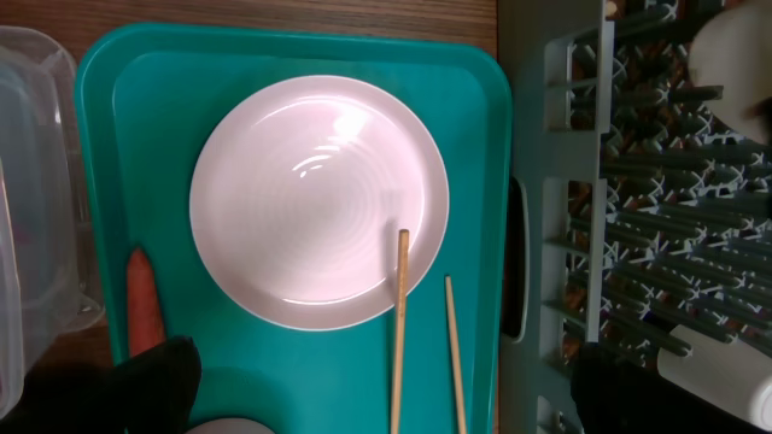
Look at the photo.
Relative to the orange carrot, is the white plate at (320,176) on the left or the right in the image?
Right

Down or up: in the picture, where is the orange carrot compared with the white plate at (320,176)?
Down

